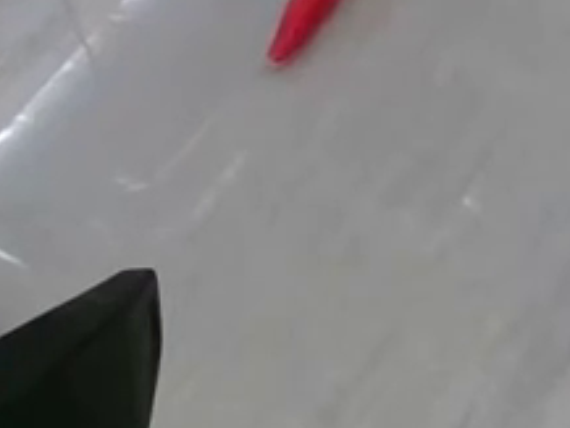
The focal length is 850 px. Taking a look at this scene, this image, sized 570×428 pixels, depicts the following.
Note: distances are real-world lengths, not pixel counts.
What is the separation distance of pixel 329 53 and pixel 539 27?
0.254 feet

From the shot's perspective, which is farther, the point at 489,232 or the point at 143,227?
the point at 143,227

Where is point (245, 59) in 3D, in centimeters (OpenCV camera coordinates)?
(-1.5, -6.1, 33.1)

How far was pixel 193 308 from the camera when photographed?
268 millimetres

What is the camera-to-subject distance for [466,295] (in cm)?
24.2

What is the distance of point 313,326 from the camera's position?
0.824 feet

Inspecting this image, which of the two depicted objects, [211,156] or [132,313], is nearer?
[132,313]

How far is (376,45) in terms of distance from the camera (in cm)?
31.4

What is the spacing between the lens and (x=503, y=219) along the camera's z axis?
253 millimetres

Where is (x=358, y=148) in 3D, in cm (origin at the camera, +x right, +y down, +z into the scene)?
(2.5, -2.2, 28.6)

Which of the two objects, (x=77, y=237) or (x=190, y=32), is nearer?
(x=77, y=237)

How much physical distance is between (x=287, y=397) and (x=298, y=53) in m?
0.14

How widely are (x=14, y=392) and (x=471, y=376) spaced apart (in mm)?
172

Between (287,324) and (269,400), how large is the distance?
0.078ft

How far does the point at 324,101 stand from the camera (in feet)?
1.00

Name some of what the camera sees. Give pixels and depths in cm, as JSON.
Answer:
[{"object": "red chilli", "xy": [308, 1], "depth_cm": 32.4}]

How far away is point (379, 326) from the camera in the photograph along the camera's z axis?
24.4 centimetres

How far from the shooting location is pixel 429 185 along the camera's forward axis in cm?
26.9
